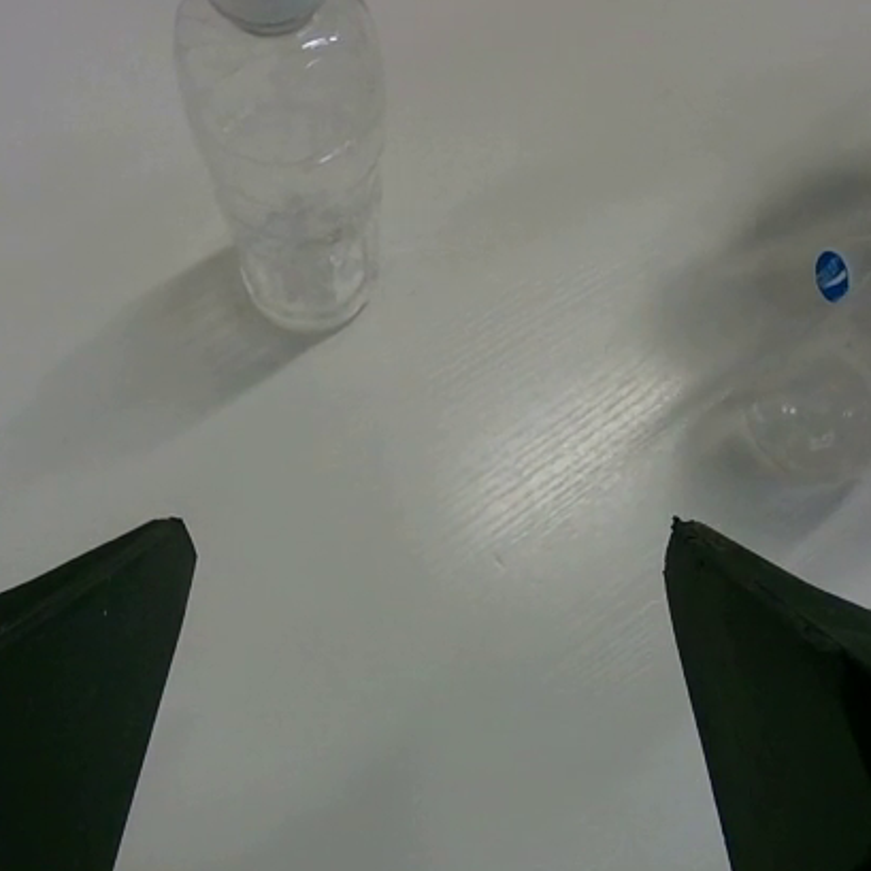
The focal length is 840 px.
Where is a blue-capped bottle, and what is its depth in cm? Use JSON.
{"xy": [275, 43], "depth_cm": 21.6}
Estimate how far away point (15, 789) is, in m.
0.09
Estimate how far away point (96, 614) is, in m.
0.11
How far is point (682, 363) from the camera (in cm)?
40.1
